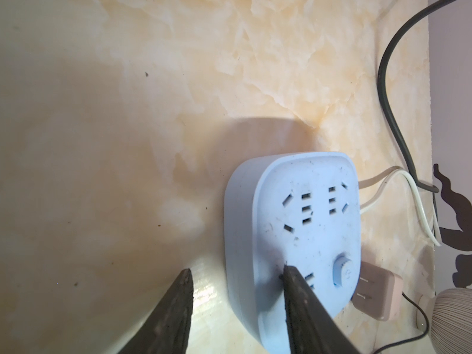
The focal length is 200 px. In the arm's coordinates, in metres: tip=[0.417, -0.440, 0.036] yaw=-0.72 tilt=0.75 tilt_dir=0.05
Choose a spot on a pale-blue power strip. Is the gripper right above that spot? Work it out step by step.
Pale-blue power strip: pixel (301, 214)
Going straight down, the gripper lands at: (214, 267)
Offset right in the picture: about 0.036 m
Offset up in the picture: about 0.029 m
Picture right, in the arm's axes = (cos(yaw), sin(yaw)) = (cos(-0.72), sin(-0.72)) = (0.752, -0.659)
Picture up, in the arm's axes = (-sin(yaw), cos(yaw)) = (0.659, 0.752)
Move = offset right * picture right + offset up * picture up = 0.036 * (0.752, -0.659) + 0.029 * (0.659, 0.752) = (0.046, -0.002) m
New position = tip + move = (0.417, -0.440) + (0.046, -0.002) = (0.463, -0.442) m
Length of the move = sqrt(0.046^2 + (-0.002)^2) = 0.046 m
Lined up (within 0.02 m)? 0.046 >= 0.02, so no
